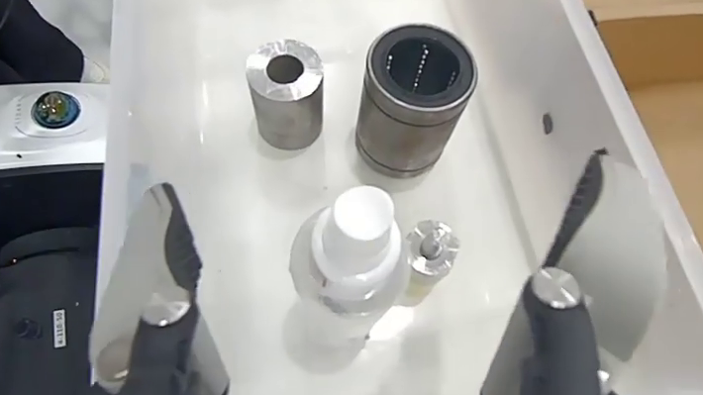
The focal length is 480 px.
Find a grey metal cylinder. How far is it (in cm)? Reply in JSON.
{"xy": [419, 72], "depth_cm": 24.2}
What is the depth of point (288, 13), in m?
0.314
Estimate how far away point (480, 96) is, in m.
0.298
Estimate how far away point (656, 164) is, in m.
0.173
